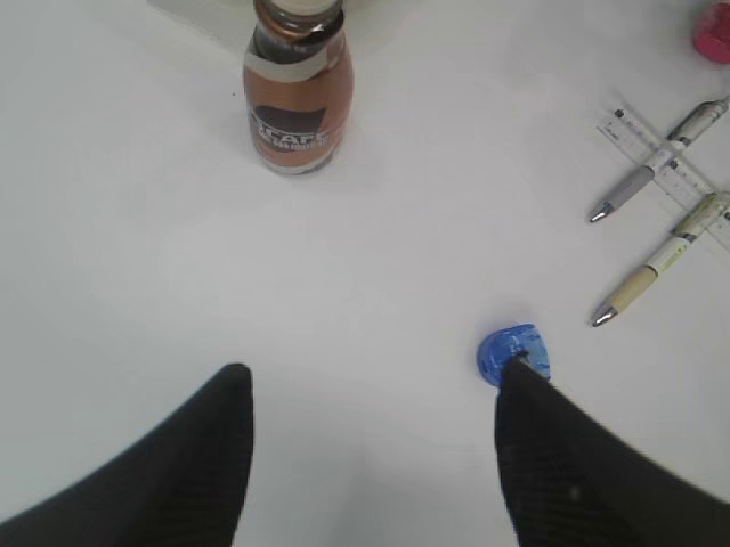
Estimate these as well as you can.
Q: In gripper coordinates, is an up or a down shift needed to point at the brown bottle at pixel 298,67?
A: up
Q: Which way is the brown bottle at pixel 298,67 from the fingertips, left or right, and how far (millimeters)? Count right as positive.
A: -33
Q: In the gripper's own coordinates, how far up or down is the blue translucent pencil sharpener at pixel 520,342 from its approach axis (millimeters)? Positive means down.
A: +97
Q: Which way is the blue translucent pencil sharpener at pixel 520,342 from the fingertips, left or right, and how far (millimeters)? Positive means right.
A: +89
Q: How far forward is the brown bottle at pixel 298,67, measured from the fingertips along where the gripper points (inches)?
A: 6.2
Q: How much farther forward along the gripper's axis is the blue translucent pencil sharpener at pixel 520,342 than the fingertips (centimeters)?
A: 19.6
